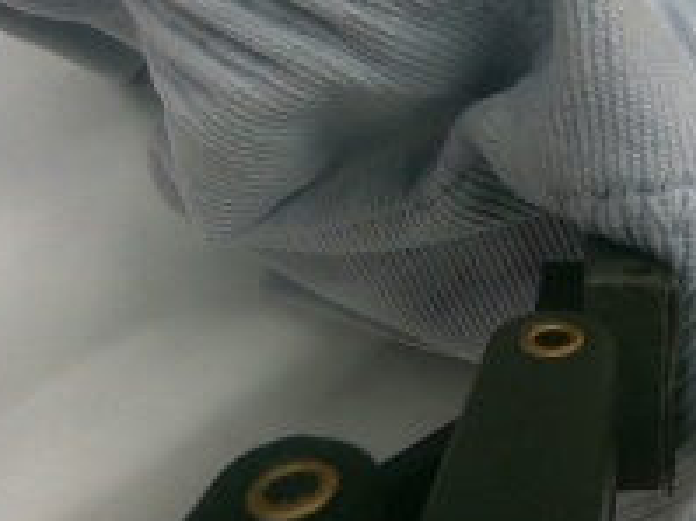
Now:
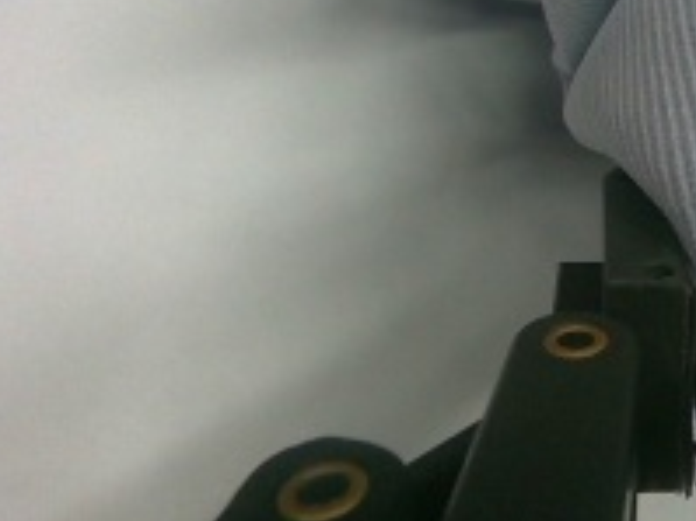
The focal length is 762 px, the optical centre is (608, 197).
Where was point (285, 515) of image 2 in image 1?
on the gripper
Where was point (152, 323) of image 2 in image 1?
out of view
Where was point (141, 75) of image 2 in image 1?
out of view
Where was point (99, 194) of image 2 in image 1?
out of view
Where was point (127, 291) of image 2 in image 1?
out of view
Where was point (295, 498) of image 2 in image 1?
on the gripper
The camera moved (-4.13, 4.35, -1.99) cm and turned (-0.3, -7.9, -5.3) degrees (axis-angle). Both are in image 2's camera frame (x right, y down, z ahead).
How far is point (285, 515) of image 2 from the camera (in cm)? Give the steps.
Same point in image 1: it moves with the camera, so can't triangulate
Depth by eye ≈ 5.5 cm
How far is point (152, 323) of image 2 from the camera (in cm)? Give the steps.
Same point in image 1: out of view, so can't triangulate
Depth by eye ≈ 13.6 cm
